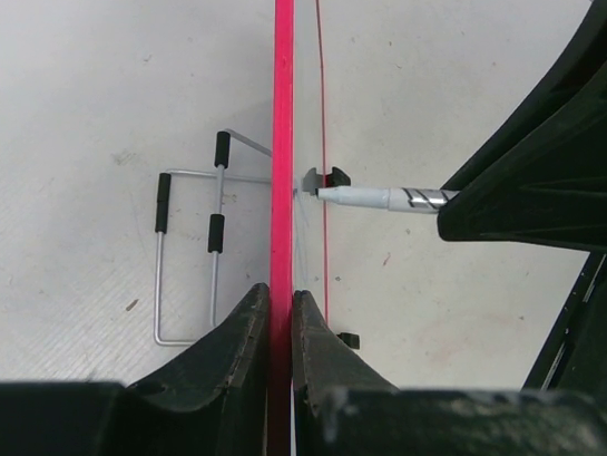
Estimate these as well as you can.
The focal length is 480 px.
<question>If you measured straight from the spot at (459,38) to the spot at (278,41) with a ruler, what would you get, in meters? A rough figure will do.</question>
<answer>0.51 m</answer>
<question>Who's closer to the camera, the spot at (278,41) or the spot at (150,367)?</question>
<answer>the spot at (278,41)</answer>
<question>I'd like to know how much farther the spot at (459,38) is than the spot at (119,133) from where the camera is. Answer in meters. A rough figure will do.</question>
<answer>0.16 m</answer>
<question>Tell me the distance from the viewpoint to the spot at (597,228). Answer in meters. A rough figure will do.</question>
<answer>0.17 m</answer>
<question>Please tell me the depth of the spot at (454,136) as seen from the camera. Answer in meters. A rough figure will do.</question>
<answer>0.55 m</answer>
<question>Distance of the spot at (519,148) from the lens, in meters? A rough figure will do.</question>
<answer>0.17 m</answer>
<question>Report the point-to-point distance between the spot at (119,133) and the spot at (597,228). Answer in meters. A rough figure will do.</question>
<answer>0.38 m</answer>
